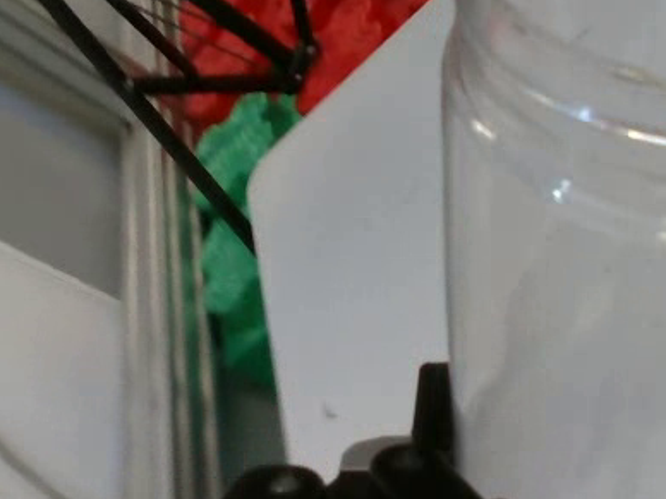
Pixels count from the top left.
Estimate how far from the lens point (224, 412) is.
About 92.0 centimeters
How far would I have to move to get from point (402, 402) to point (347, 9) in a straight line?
About 52.2 centimeters
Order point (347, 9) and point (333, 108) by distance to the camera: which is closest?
Point (333, 108)
